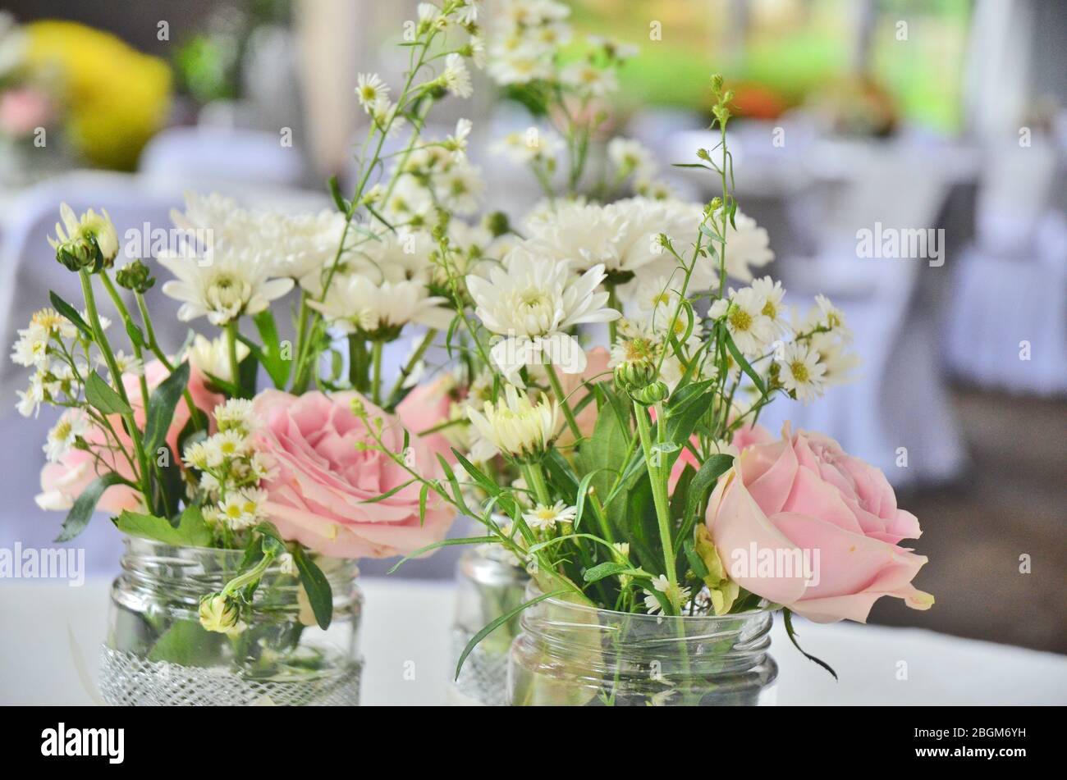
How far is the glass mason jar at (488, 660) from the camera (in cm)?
62.5
